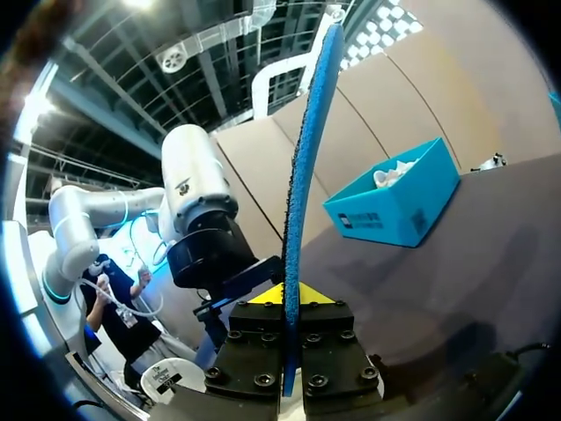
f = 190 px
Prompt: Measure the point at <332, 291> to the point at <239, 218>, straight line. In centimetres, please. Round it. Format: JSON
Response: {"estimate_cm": 126}

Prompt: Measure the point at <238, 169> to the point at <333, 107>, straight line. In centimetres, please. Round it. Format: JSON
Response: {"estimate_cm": 121}

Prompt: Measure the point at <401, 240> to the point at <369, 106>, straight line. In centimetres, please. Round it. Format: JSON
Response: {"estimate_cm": 188}

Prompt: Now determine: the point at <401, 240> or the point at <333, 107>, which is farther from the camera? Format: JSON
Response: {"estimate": "point at <333, 107>"}

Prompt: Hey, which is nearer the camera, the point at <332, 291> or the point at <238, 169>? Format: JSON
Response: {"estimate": "point at <332, 291>"}

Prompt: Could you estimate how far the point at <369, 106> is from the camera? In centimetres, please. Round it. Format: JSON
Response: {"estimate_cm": 161}

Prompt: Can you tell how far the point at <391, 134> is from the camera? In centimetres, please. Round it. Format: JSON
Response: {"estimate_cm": 162}

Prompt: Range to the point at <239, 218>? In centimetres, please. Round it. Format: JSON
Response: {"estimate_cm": 155}

